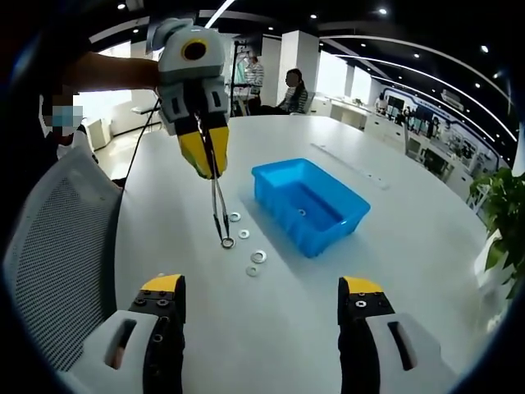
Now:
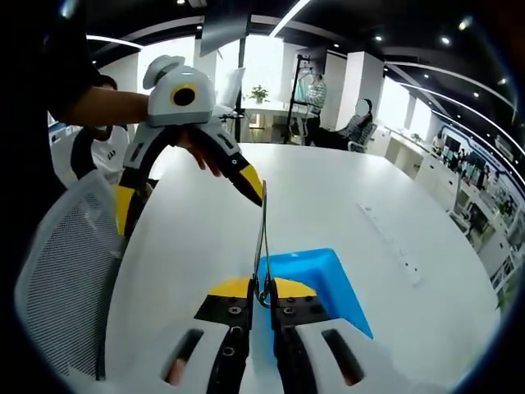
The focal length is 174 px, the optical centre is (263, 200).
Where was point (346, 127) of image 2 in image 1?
[284, 100]
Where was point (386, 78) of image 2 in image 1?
[322, 52]
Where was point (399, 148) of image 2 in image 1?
[341, 114]
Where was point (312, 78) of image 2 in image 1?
[247, 62]
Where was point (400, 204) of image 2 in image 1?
[350, 143]
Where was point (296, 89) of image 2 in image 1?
[235, 74]
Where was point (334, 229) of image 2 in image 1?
hidden
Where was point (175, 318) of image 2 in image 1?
[190, 247]
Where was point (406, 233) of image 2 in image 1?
[362, 159]
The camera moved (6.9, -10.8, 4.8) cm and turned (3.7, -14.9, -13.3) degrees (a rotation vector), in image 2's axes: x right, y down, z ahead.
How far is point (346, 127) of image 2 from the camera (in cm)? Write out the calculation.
Match in image 1: (284, 100)
Lens distortion: too large to triangulate
Depth by eye ≈ 193.7 cm
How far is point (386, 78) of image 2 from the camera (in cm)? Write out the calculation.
Match in image 1: (322, 52)
Lens distortion: too large to triangulate
Depth by eye ≈ 286.8 cm
